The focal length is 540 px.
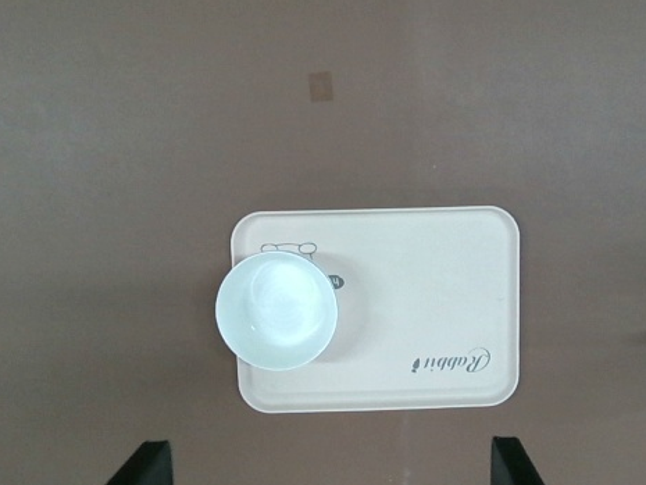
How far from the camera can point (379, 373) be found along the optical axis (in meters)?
0.588

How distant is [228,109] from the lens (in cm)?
57.2

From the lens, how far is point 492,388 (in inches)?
22.81

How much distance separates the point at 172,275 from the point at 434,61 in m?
0.358

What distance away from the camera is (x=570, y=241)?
561 millimetres

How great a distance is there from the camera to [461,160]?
0.560m

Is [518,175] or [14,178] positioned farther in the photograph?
[14,178]

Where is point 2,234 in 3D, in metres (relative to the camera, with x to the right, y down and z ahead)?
(-0.342, -0.009, 0.602)

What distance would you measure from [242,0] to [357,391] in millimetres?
430

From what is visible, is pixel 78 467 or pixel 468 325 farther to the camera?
pixel 78 467

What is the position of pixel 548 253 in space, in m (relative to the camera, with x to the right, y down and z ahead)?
(0.243, 0.012, 0.564)

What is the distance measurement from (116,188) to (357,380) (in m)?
0.331

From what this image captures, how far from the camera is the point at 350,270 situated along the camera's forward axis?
579mm

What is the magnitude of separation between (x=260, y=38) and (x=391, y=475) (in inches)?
19.51

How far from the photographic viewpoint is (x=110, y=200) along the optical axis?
1.936 ft

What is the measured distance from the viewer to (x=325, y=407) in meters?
0.595

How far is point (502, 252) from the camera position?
1.851 ft

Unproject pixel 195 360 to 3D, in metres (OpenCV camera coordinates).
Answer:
(-0.139, 0.129, 0.601)

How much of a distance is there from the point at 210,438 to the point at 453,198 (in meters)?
0.377

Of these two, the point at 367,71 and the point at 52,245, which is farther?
the point at 52,245

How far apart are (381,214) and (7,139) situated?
0.401 meters
